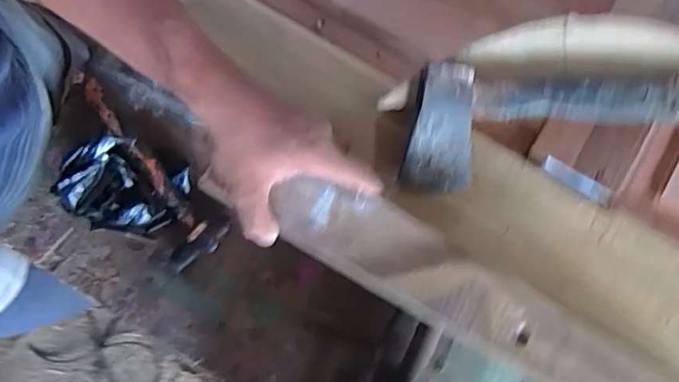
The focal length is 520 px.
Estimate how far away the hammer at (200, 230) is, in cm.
57.9
